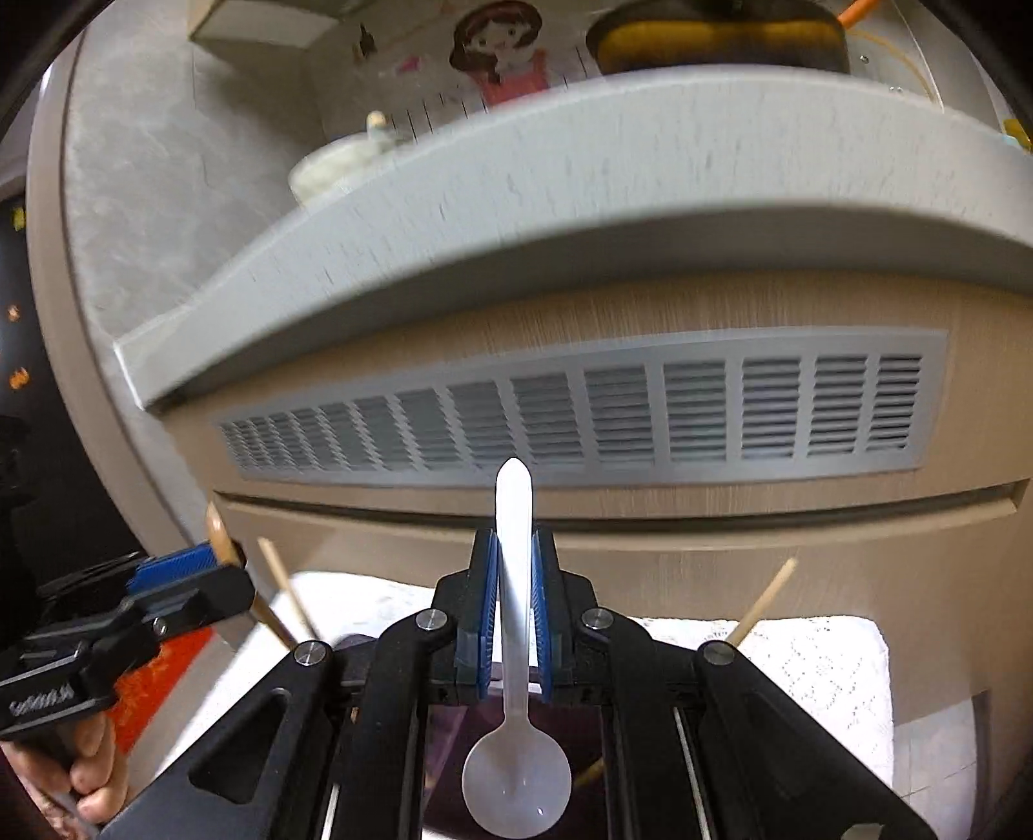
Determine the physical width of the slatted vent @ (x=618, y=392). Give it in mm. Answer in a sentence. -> A gripper closing on the slatted vent @ (x=618, y=392) needs an opening of about 29 mm.
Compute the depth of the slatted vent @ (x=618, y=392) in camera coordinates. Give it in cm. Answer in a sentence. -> The distance between the lens and the slatted vent @ (x=618, y=392) is 18.4 cm.
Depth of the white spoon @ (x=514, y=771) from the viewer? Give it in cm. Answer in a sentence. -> The distance between the lens and the white spoon @ (x=514, y=771) is 9.9 cm.
